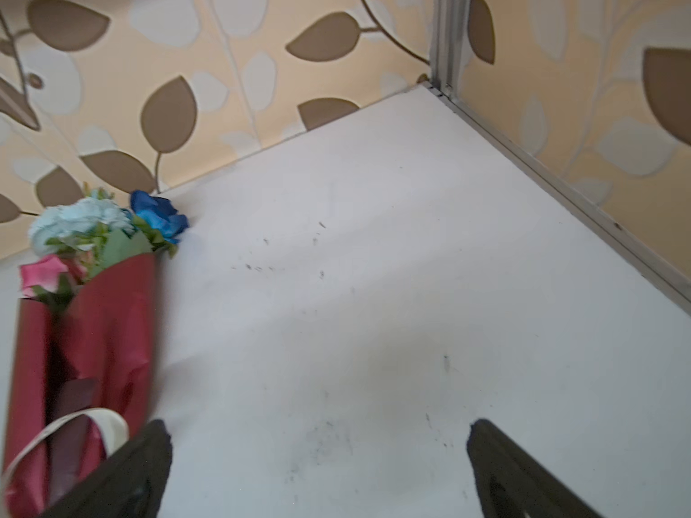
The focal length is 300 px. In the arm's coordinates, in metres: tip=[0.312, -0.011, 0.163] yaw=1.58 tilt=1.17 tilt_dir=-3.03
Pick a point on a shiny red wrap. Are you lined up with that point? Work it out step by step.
Shiny red wrap: at (85, 354)
Going straight down, the gripper lands at: (370, 487)
Offset right in the picture ≈ -0.233 m
Offset up in the picture ≈ 0.093 m
Picture right, in the arm's axes = (cos(yaw), sin(yaw)) = (cos(1.58), sin(1.58)) = (-0.009, 1.000)
Picture up, in the arm's axes = (-sin(yaw), cos(yaw)) = (-1.000, -0.009)
Move = offset right · picture right + offset up · picture up = -0.233 · (-0.009, 1.000) + 0.093 · (-1.000, -0.009) = (-0.091, -0.234) m
New position = tip + move = (0.312, -0.011) + (-0.091, -0.234) = (0.221, -0.245) m
Length of the move = √((-0.091)² + (-0.234)²) = 0.251 m
Lined up (within 0.02 m)? 0.251 ≥ 0.02, so no
